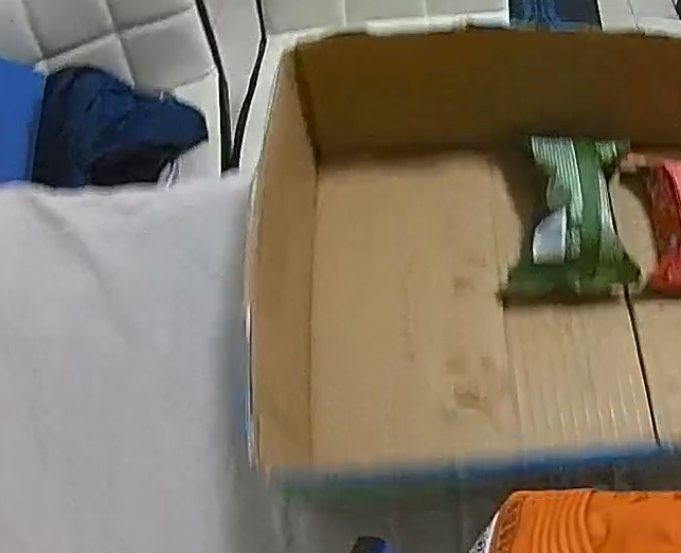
1. Tell me how far it is between point 19,465 and point 272,509. Use centimeters. Roughly is fine.
18
2. Estimate depth: point 19,465. Use centimeters. Roughly is fine.
37
3. Distance, point 627,47 to point 163,227 in centimeters? Roughly is fine.
32
4. For my depth test, please say which of point 627,47 and point 163,227 is the farther object.
point 163,227
5. Of point 272,509 and point 18,256, which sits deeper in the scene?
point 18,256
6. What's the depth to point 194,318 in centimeters? Roughly is fine.
40
